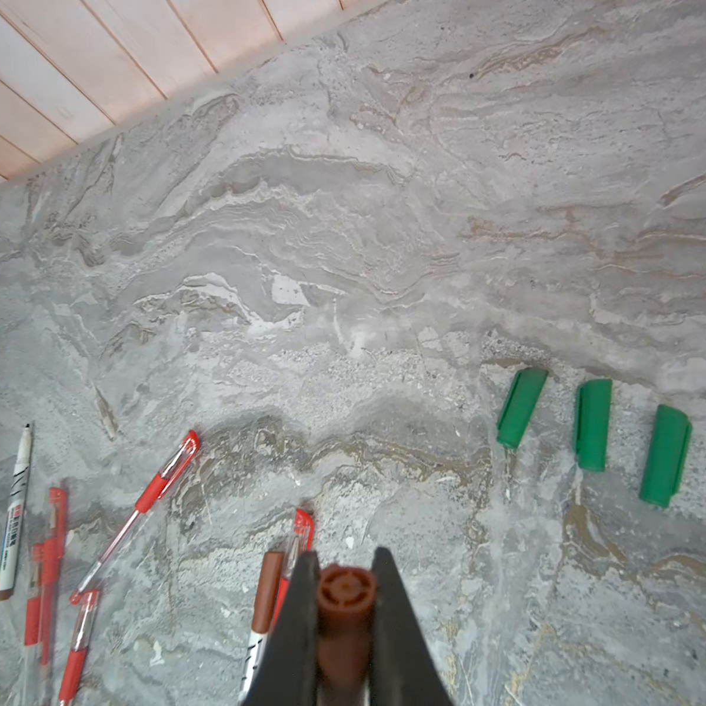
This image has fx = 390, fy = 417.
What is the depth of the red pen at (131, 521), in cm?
29.3
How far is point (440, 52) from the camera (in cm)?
29.2
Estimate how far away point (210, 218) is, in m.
0.344
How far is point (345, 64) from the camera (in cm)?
32.6
